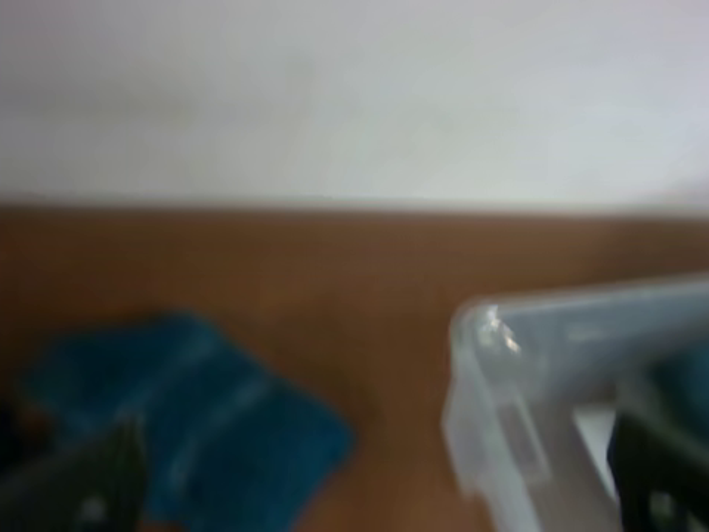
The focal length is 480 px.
the container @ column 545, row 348 distance along gripper axis	9 inches.
lateral move to align with the container	5 inches to the right.
